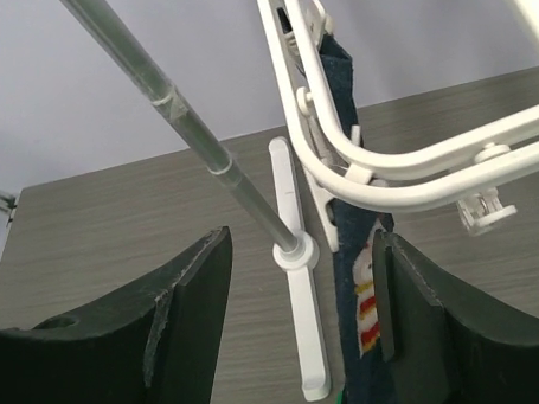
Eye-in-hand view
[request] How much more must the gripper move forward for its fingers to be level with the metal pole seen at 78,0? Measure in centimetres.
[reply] 15.8 cm
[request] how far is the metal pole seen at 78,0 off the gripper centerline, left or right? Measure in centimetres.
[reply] left by 12.5 cm
